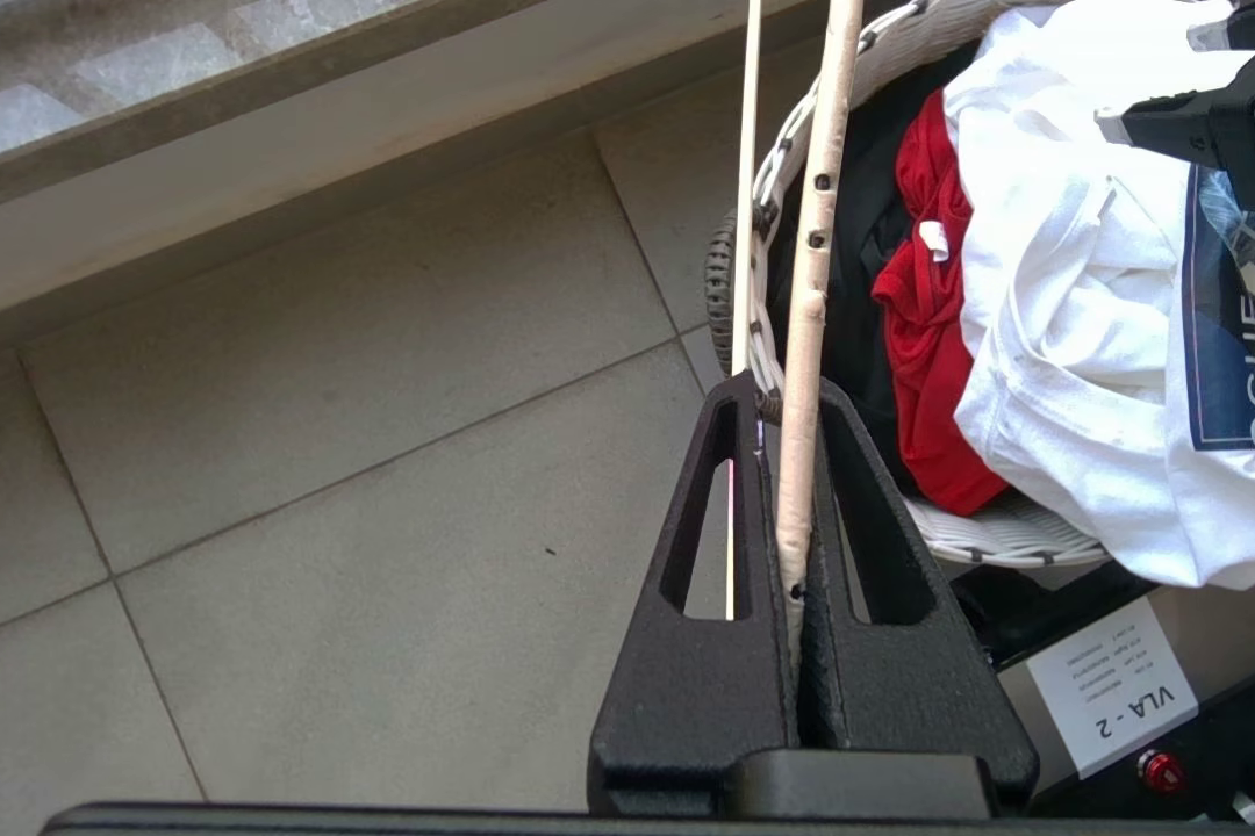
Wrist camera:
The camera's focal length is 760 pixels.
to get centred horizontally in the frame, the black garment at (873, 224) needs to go left.
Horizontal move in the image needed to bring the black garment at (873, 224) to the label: right.
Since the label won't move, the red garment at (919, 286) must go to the right in the image to meet it.
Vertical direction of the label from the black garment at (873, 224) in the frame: down
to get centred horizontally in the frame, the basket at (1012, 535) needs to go left.
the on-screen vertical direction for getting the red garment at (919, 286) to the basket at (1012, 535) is down
